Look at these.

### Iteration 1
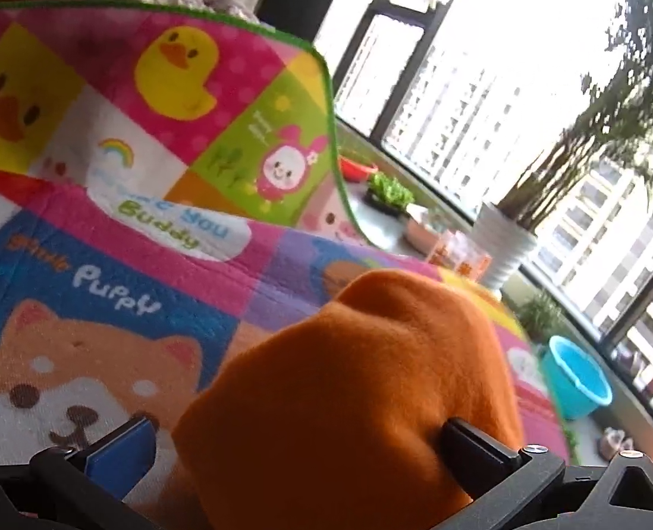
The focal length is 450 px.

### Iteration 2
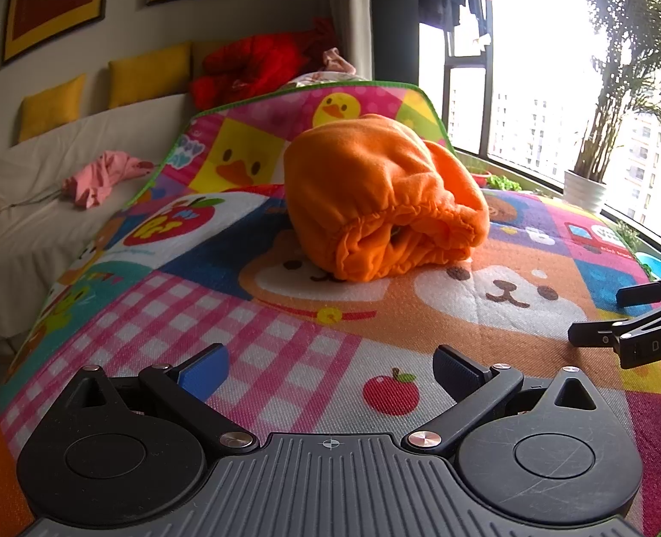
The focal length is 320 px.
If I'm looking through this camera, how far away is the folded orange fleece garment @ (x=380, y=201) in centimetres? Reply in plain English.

The image puts the folded orange fleece garment @ (x=380, y=201) at a depth of 21.5 cm.

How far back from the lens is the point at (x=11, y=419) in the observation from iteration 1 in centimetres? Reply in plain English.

Seen from the camera, the point at (x=11, y=419) in the observation from iteration 1 lies at a depth of 16.2 cm.

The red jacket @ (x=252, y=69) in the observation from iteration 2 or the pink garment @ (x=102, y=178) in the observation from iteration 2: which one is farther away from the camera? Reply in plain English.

Of the red jacket @ (x=252, y=69) in the observation from iteration 2 and the pink garment @ (x=102, y=178) in the observation from iteration 2, the one farther from the camera is the red jacket.

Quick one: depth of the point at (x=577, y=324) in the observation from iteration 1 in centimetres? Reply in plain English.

The point at (x=577, y=324) in the observation from iteration 1 sits 180.4 cm from the camera.

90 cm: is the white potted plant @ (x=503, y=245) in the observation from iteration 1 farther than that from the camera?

yes

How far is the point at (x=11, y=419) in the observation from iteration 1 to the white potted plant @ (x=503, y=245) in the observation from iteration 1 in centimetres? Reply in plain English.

The point at (x=11, y=419) in the observation from iteration 1 and the white potted plant @ (x=503, y=245) in the observation from iteration 1 are 182.4 cm apart.

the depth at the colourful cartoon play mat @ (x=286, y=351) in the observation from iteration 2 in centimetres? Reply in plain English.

The range from the camera to the colourful cartoon play mat @ (x=286, y=351) in the observation from iteration 2 is 18.4 cm.

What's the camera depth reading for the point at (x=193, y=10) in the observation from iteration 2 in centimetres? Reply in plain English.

From where the picture was taken, the point at (x=193, y=10) in the observation from iteration 2 is about 98.2 cm away.

